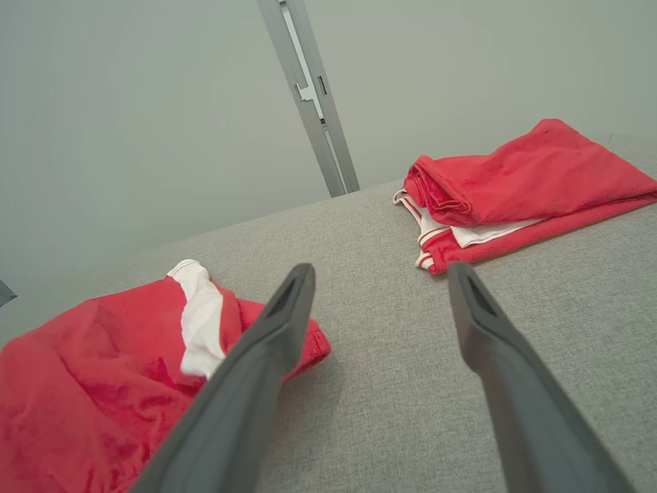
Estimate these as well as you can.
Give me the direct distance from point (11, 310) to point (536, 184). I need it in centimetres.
73.0cm
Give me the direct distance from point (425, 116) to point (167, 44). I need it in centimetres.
53.2cm
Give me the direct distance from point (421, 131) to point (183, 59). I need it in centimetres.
50.5cm
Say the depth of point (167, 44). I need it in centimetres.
67.6cm
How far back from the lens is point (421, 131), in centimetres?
72.7cm
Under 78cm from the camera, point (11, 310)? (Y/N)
Y
